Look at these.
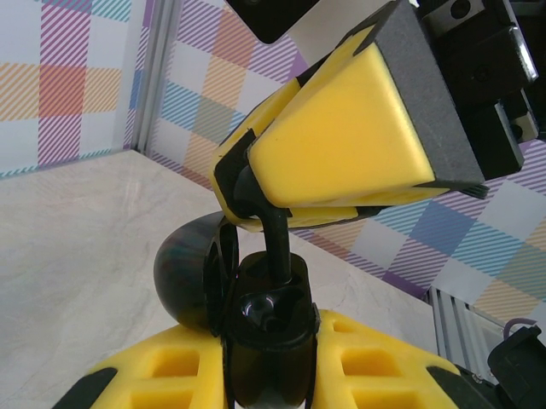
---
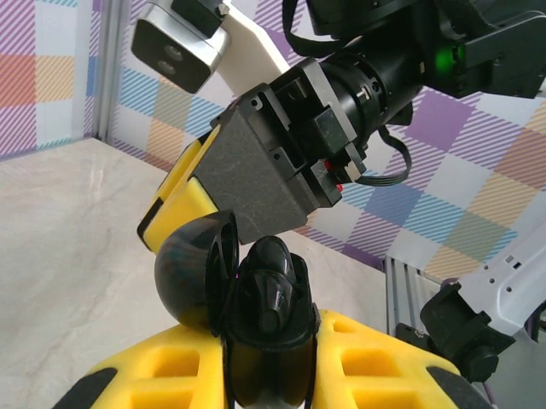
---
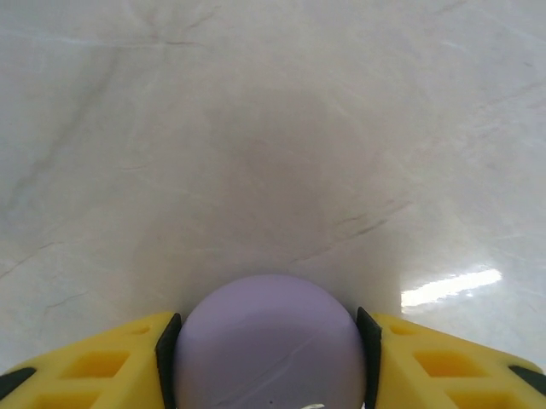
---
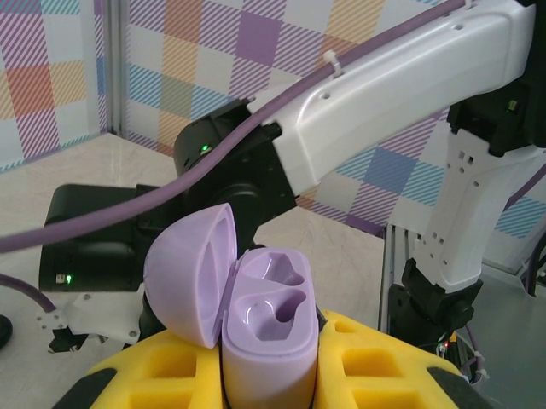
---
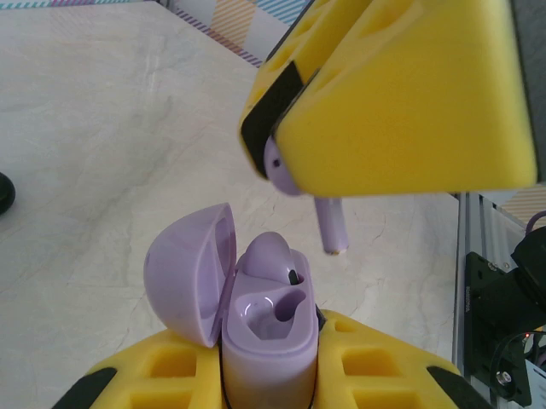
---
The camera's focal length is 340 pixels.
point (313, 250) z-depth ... 0.374 m
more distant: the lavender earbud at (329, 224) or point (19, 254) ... point (19, 254)
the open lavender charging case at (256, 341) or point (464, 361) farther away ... point (464, 361)
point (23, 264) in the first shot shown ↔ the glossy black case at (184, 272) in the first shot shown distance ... 0.427 m
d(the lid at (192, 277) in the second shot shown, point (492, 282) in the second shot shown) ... 0.400 m
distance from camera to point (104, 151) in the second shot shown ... 0.720 m
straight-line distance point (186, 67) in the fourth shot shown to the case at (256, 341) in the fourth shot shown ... 0.808 m
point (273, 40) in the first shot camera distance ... 0.144 m
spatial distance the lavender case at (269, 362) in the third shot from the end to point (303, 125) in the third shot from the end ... 0.055 m
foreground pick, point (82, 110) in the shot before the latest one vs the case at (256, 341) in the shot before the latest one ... the case at (256, 341) in the shot before the latest one
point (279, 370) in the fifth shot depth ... 0.061 m
